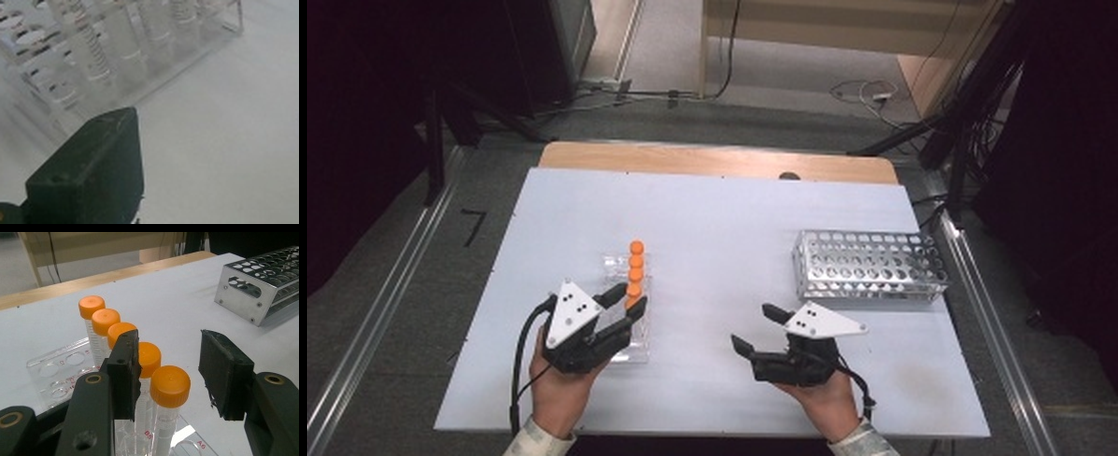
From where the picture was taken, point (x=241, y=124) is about 23.4cm away.
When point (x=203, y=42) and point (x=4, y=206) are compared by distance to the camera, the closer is point (x=4, y=206).
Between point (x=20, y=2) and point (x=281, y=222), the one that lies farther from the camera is point (x=20, y=2).
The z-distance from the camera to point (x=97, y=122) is 9.9cm.
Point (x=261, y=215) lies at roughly 18.7cm from the camera.
